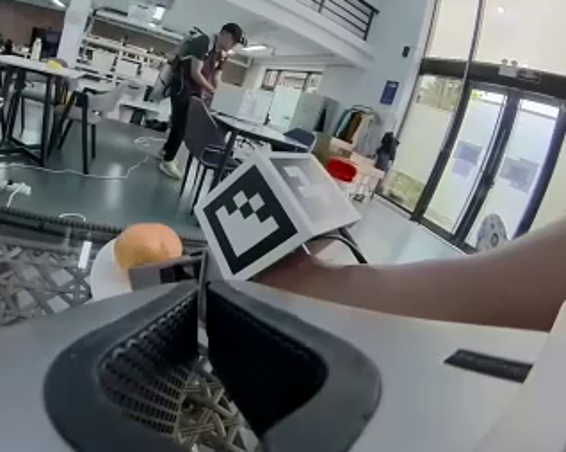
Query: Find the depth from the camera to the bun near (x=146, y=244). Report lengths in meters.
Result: 0.257 meters
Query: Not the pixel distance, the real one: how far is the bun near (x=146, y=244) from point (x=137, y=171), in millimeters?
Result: 2130 millimeters
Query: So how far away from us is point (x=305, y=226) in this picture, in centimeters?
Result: 15.4 centimeters
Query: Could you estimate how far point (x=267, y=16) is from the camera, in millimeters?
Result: 3383 millimeters
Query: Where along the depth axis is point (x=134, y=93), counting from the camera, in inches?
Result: 125.9 inches
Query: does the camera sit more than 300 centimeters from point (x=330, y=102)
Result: yep
